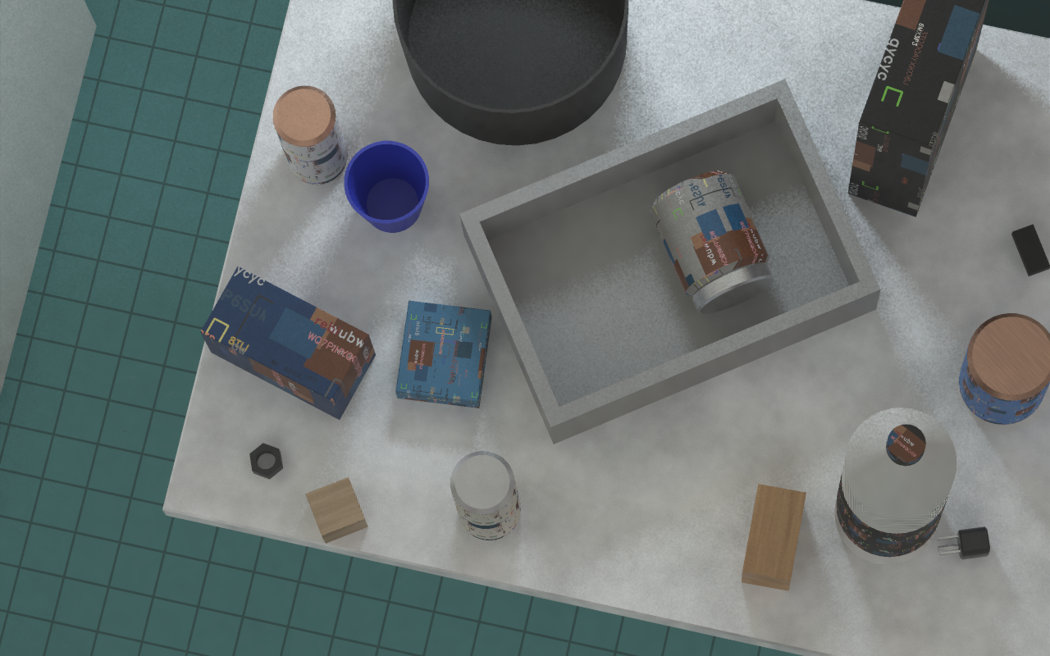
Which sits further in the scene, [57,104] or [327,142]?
[57,104]

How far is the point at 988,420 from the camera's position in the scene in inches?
135.13

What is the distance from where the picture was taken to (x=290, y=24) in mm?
3545

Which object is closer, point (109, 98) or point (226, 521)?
point (226, 521)

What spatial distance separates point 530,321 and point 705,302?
161mm

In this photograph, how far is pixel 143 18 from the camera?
424.4 cm

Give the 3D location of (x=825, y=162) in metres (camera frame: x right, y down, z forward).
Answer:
(0.260, -0.143, 3.499)

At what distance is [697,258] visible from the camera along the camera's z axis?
340.8cm

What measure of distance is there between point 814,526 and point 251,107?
102.9 cm

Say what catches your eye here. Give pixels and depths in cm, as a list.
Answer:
- jar (713, 241): 340.5 cm
- block (336, 510): 340.9 cm

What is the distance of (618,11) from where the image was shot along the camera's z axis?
139.06 inches

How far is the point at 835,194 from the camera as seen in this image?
3415mm

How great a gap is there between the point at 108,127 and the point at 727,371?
100.3cm

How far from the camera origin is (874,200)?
3481 mm

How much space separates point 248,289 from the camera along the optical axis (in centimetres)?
340.8

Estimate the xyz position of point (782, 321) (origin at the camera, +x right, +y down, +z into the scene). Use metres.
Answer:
(0.216, -0.006, 3.393)

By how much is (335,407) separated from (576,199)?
0.28 m
